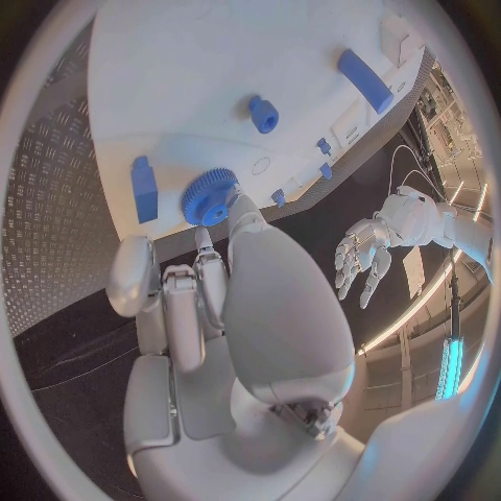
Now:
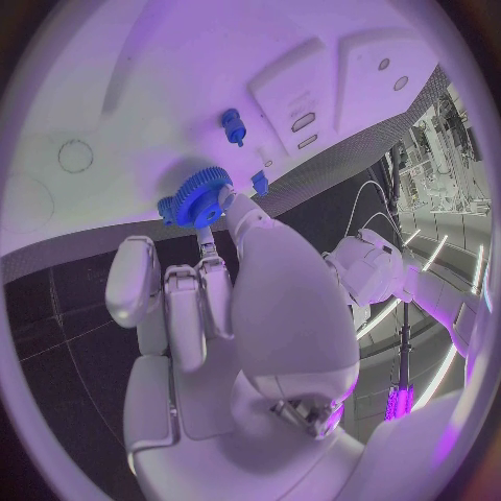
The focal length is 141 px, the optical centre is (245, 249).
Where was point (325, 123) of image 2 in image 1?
[361, 127]
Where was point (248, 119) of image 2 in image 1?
[327, 139]
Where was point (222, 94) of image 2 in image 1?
[321, 133]
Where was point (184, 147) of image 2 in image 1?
[299, 159]
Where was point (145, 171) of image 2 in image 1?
[279, 173]
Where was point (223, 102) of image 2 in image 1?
[320, 136]
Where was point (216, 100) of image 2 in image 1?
[318, 136]
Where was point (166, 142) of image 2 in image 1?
[294, 157]
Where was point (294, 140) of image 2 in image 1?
[346, 141]
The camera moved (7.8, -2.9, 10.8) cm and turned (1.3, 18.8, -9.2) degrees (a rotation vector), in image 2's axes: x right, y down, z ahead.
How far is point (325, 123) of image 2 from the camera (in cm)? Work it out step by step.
In image 1: (361, 127)
Lens distortion: too large to triangulate
Estimated depth ~ 11.2 cm
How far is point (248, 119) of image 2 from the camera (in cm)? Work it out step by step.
In image 1: (327, 139)
Lens distortion: too large to triangulate
Estimated depth ~ 9.3 cm
